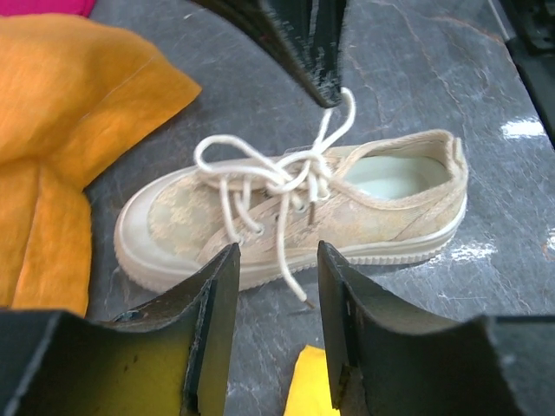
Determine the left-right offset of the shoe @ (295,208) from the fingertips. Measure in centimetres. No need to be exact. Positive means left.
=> -1
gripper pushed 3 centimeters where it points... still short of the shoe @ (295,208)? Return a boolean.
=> True
